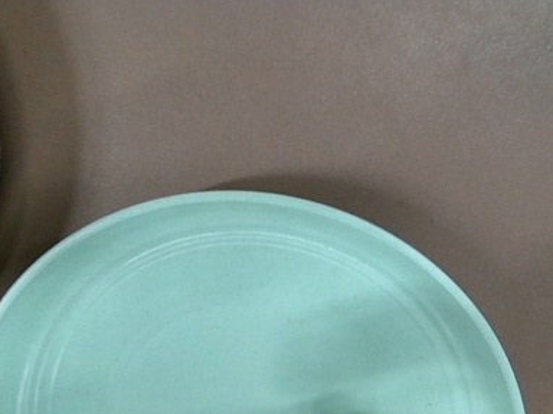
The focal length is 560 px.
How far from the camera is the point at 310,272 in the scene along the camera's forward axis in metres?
0.197

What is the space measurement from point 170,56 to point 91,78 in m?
0.029

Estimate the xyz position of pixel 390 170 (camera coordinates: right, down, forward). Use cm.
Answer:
(4.1, -1.3, 19.6)

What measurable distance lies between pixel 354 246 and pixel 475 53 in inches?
3.02

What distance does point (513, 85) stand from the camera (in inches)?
7.34

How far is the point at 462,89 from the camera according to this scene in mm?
189

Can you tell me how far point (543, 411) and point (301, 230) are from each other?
0.120m

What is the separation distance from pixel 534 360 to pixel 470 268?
0.148 ft

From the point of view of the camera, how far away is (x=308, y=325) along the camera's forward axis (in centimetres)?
20.2

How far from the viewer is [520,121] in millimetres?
188

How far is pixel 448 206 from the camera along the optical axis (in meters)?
0.195

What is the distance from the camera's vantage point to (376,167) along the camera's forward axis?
19.6 cm

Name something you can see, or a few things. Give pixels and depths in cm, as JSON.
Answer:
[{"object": "mint green plate", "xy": [124, 338], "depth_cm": 21.0}]

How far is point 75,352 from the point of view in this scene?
210mm

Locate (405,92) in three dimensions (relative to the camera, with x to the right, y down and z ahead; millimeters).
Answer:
(44, -39, 191)
